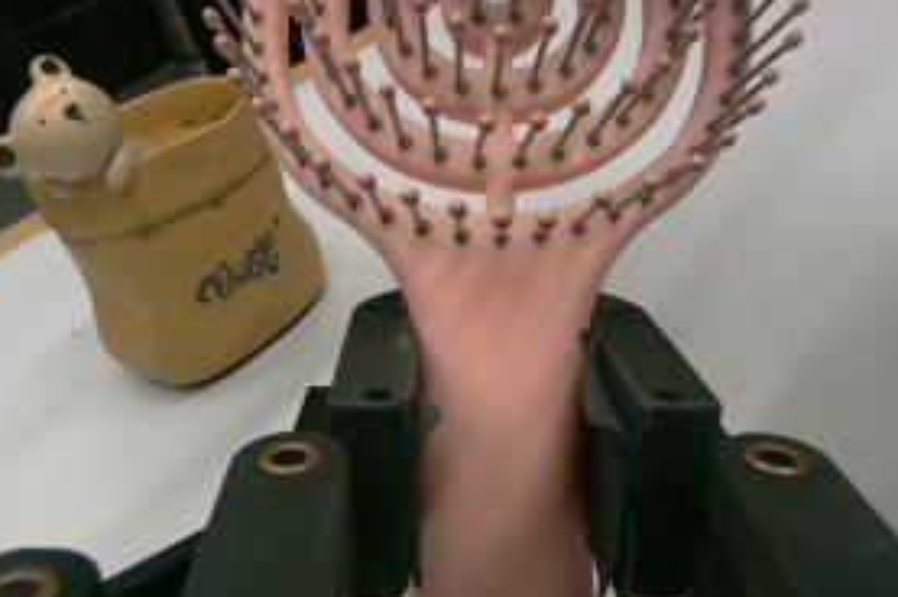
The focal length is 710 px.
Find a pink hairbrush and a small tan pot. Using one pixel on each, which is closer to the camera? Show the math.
Pink hairbrush: pixel (507, 494), depth ≈ 9.4 cm
Small tan pot: pixel (192, 244), depth ≈ 21.8 cm
Depths: 9.4 < 21.8
Answer: pink hairbrush
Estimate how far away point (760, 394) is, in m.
0.189
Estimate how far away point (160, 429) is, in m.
0.235
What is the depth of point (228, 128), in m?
0.215
